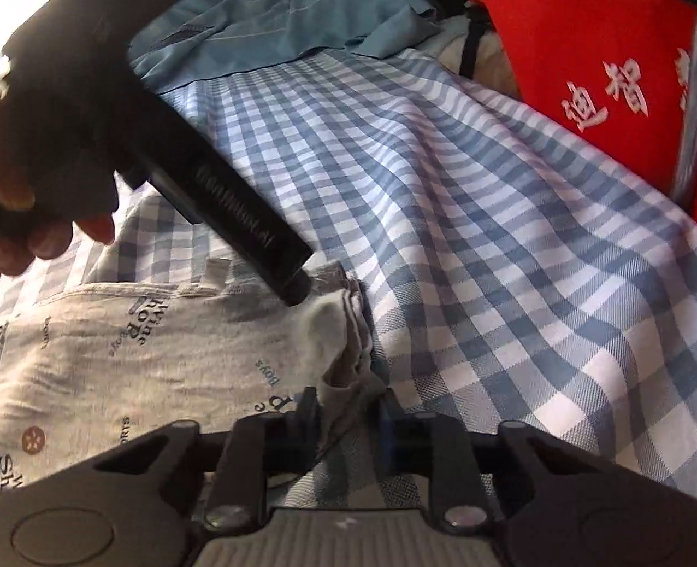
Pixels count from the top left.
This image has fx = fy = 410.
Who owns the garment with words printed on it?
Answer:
I can't tell from the photo who owns it.
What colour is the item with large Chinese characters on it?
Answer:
It is red with white characters.
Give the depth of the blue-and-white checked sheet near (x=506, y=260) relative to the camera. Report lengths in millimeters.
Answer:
246
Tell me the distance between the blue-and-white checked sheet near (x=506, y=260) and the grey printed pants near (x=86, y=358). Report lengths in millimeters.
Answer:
268
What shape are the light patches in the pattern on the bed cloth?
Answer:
Roughly square.
